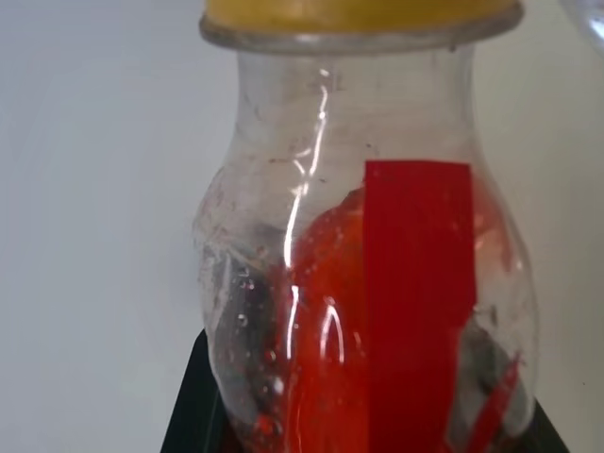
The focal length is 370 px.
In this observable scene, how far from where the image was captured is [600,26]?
20.6 centimetres

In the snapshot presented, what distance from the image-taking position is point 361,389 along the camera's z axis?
71mm

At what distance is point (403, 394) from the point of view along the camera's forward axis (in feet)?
0.23

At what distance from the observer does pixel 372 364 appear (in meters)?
0.07

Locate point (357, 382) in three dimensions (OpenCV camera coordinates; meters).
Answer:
(0.011, 0.030, 0.071)

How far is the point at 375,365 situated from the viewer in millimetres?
75

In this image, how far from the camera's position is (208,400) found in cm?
6.5

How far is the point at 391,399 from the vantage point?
2.76 inches

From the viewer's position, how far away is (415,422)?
6.8 centimetres

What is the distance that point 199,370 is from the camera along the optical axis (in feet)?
0.23
